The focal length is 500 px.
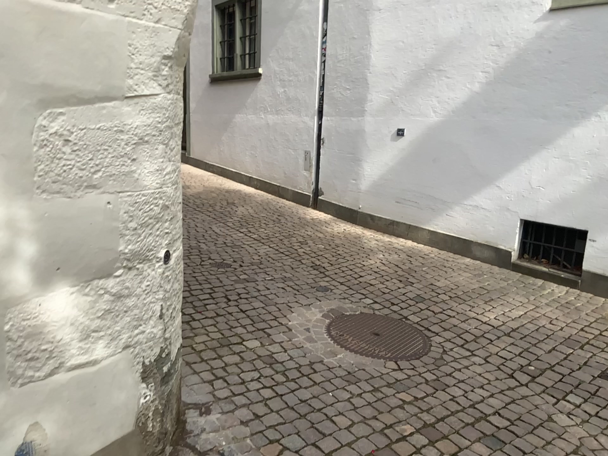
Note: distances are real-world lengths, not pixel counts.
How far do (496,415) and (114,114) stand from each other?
91.6 inches

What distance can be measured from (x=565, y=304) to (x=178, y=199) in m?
3.35

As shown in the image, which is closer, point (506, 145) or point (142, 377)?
point (142, 377)

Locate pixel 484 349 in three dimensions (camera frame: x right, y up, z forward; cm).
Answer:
(123, -80, 335)

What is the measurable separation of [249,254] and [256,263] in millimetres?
268

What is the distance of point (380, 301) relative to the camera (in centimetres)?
402

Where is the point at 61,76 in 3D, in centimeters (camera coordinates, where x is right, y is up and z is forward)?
(-72, 46, 152)

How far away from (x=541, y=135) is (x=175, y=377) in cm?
388

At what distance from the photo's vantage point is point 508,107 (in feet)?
15.5

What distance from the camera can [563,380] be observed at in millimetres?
3016

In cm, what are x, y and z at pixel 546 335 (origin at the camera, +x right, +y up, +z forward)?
(174, -75, 355)

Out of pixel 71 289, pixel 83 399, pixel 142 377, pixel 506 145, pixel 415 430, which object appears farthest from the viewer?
pixel 506 145

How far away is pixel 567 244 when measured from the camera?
14.6 ft

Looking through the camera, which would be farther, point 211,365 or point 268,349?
point 268,349

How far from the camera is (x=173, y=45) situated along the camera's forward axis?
6.02 ft

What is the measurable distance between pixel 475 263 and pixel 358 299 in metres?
1.51

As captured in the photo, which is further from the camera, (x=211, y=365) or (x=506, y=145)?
(x=506, y=145)

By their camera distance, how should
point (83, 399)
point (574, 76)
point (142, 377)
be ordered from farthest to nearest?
point (574, 76) > point (142, 377) > point (83, 399)

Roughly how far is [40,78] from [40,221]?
0.42 metres

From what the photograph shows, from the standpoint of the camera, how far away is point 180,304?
83.7 inches

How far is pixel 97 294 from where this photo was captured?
69.8 inches

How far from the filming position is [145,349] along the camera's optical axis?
2006 mm

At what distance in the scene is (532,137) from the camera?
15.1 ft
